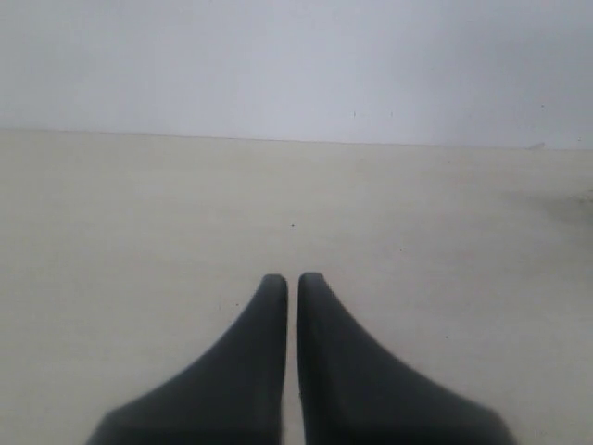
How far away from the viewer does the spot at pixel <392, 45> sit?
Roughly 59.8 cm from the viewpoint.
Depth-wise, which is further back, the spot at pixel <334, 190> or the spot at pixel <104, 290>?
The spot at pixel <334, 190>.
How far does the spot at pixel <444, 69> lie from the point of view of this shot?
Roughly 61.4 cm from the viewpoint.
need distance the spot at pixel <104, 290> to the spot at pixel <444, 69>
About 49.4 cm apart.
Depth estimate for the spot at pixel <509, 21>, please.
It's 57.5 cm away.
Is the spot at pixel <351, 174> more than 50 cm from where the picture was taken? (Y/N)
Y
